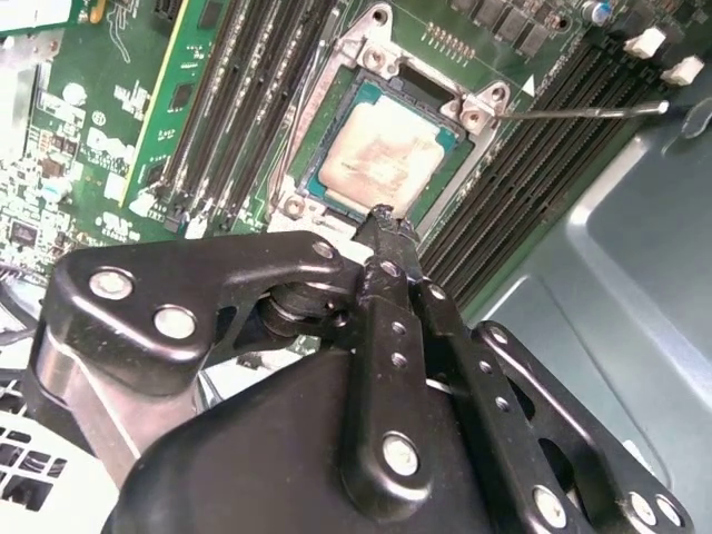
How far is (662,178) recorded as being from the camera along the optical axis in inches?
6.85

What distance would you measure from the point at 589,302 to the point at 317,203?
121mm

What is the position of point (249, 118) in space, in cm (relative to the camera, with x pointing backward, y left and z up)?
(-18.0, 4.2, 6.0)

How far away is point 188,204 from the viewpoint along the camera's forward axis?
192 mm

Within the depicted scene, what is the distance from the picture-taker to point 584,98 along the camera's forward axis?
0.177 m

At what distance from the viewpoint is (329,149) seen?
7.20 inches

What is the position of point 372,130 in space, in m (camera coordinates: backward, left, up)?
(-0.178, -0.007, 0.054)

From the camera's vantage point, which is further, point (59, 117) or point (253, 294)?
point (59, 117)

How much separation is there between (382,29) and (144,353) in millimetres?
147

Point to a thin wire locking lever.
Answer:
[602,112]

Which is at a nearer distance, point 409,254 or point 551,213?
point 409,254

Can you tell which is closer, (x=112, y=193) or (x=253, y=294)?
(x=253, y=294)

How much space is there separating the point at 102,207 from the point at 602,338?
8.65 inches

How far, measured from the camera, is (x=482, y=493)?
0.233 ft

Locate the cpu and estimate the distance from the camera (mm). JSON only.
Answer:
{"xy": [384, 161], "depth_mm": 184}

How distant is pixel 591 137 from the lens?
18.8cm

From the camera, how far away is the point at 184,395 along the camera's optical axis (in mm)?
69

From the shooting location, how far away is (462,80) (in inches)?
6.88

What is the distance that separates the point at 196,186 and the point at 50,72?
6.8cm
